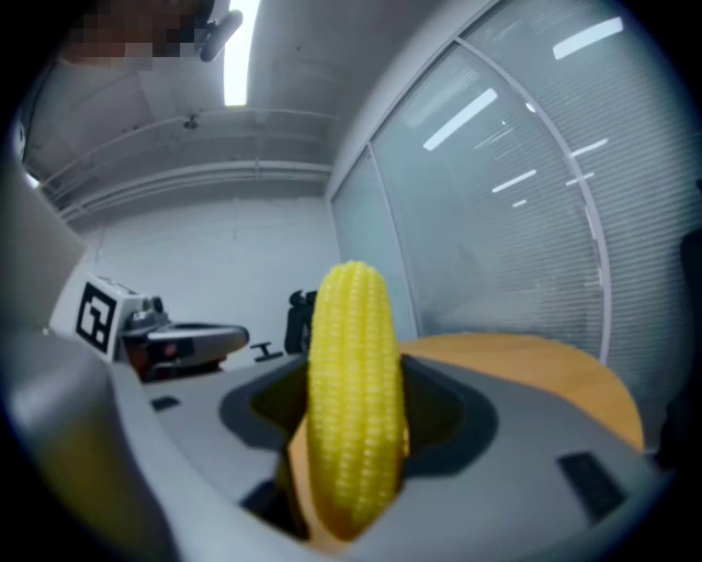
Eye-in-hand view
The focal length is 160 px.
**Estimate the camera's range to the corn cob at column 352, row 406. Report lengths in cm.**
8.0 centimeters

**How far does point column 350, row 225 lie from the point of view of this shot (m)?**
1.813 meters

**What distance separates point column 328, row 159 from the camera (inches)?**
79.6 inches

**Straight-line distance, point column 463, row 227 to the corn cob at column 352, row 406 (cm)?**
91.8 centimeters

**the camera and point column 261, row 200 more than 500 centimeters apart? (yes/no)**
No

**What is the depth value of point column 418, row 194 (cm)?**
94.3 centimeters

